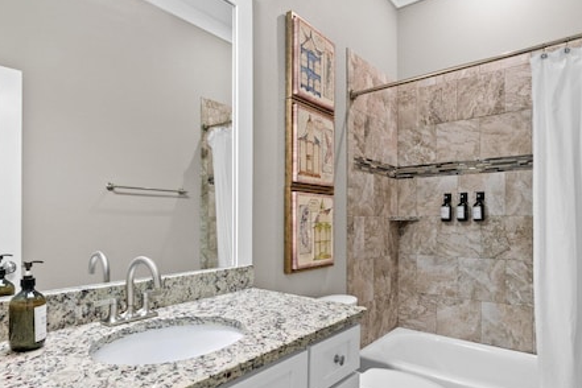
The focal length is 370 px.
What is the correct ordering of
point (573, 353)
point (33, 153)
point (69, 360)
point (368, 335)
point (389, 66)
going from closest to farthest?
1. point (69, 360)
2. point (33, 153)
3. point (573, 353)
4. point (368, 335)
5. point (389, 66)

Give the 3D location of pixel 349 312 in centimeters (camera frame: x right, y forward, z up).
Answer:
(19, 120, -40)

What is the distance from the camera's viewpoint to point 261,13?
5.81ft

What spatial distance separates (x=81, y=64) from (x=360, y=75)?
1780mm

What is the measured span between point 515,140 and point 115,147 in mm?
2394

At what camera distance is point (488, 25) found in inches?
106

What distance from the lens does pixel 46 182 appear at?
40.3 inches

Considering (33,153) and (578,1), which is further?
(578,1)

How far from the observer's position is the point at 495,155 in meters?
2.52

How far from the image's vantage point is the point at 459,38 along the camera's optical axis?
9.16 feet

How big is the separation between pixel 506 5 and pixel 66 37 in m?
2.72

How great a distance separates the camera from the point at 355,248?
7.61 ft

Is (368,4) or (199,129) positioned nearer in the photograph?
(199,129)

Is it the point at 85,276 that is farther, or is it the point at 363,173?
the point at 363,173

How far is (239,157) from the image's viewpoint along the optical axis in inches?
62.9

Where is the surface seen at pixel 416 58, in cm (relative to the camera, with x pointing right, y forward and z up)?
(96, 297, 103)

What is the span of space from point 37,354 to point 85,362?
14cm

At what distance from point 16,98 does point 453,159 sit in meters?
2.54

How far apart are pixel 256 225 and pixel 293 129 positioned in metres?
0.51

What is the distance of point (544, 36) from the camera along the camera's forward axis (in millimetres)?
2501

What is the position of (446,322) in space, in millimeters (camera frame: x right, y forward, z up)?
(1115, 2615, -932)

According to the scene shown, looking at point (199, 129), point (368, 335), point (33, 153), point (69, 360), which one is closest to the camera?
point (69, 360)

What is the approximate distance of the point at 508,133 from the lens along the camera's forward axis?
2493mm
